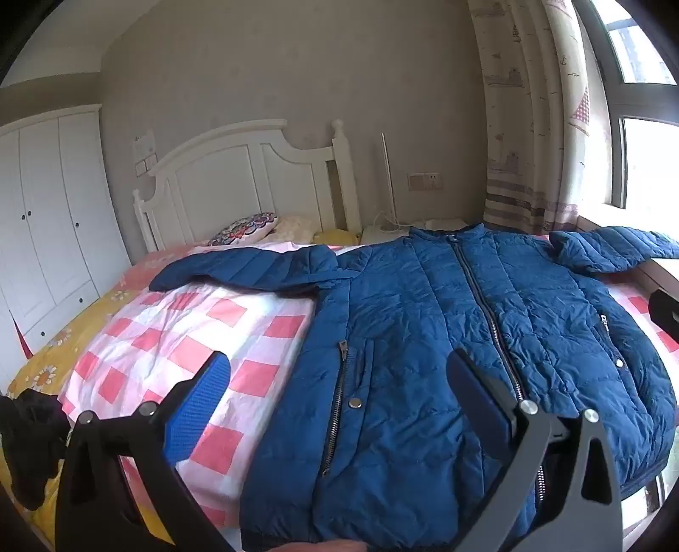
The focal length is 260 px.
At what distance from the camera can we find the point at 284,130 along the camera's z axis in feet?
3.998

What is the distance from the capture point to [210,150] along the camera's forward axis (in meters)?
1.269

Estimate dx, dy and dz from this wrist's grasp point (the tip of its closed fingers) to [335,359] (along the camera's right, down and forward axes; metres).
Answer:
(-0.006, 0.062, 0.191)

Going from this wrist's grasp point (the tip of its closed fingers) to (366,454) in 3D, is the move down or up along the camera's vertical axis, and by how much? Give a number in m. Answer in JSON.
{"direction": "down", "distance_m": 0.129}

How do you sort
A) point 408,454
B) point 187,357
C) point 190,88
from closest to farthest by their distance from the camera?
1. point 408,454
2. point 187,357
3. point 190,88

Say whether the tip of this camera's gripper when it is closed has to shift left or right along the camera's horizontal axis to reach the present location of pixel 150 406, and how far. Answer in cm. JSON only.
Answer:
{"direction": "left", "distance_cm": 6.9}

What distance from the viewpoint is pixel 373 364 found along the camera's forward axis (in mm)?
308

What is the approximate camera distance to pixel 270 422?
25.2 cm

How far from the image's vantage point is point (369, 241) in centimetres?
118.5

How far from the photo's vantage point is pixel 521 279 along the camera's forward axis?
40.1 centimetres

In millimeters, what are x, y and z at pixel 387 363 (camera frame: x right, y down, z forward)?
(57, 99, 305)

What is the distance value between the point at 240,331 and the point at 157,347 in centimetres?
15.3

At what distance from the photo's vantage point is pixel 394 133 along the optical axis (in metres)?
1.163

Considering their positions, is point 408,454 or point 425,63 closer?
point 408,454

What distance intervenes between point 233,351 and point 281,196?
114.5 centimetres

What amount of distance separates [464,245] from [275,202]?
1.106 m

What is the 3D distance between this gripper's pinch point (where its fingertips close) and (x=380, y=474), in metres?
0.154

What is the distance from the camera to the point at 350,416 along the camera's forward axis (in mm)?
253

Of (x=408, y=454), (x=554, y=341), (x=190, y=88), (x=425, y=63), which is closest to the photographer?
(x=408, y=454)

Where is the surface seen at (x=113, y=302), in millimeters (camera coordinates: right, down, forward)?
(-1323, 123, 1115)

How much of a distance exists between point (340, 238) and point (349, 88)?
0.795m

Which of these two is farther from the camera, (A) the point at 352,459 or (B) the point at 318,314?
(B) the point at 318,314

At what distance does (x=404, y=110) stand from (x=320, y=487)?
142.8 centimetres

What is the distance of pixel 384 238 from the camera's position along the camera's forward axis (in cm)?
116.7

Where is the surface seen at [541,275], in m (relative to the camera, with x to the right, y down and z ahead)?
(0.382, -0.012, 0.397)

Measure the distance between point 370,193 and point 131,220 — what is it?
6.098ft
